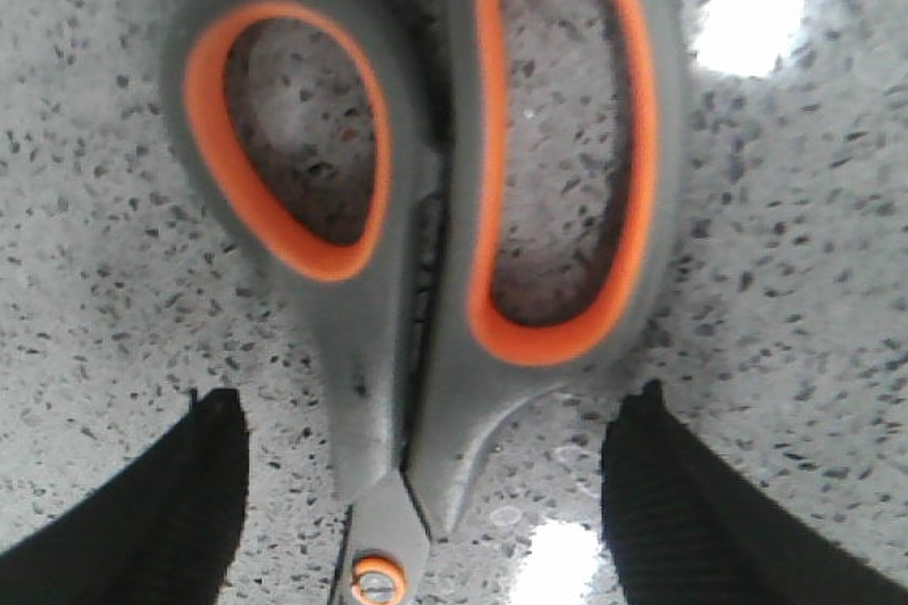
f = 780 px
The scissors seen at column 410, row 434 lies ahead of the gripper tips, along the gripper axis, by 19 millimeters.
